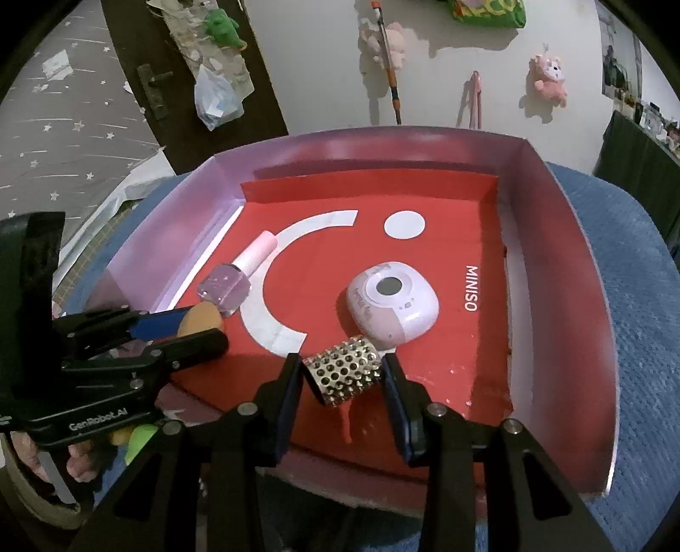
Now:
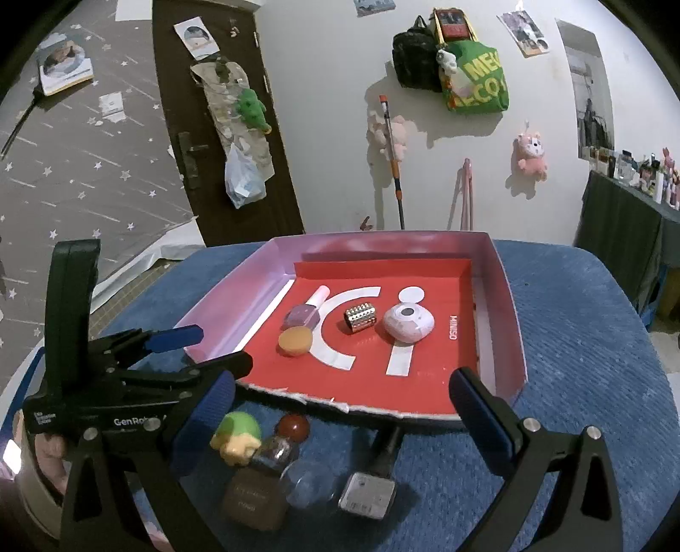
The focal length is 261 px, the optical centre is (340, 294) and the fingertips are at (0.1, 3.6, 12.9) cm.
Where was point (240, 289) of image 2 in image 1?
[173, 227]
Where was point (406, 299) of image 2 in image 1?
[396, 233]
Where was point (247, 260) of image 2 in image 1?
[178, 188]
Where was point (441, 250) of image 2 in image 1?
[453, 159]
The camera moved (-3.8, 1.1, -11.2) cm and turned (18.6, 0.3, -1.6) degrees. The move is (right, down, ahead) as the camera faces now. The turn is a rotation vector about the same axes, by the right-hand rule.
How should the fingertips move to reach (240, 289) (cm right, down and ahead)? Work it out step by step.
Match in image 1: (173, 227)
Lens distortion: too large to triangulate
Depth by eye ≈ 33.8 cm
Right of the camera ≈ -13.7 cm
Down from the camera ≈ -0.8 cm
From the fingertips = (right, down, depth) − fingertips = (-13.7, -0.8, 33.8) − (0.1, 3.6, 12.9) = (-13.8, -4.4, 20.9) cm
Would closing now pinch that exact spot? no
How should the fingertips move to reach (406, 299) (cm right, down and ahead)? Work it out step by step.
Match in image 1: (396, 233)
Lens distortion: too large to triangulate
Depth by eye ≈ 31.2 cm
Right of the camera = (x − centre x) × depth / focal length = (406 − 340) × 31.2 / 261 = 7.9 cm
Down from the camera = (y − centre y) × depth / focal length = (299 − 294) × 31.2 / 261 = 0.6 cm
From the fingertips = (right, down, depth) − fingertips = (7.9, 0.6, 31.2) − (0.1, 3.6, 12.9) = (7.8, -3.0, 18.3) cm
Would closing now pinch that exact spot? no
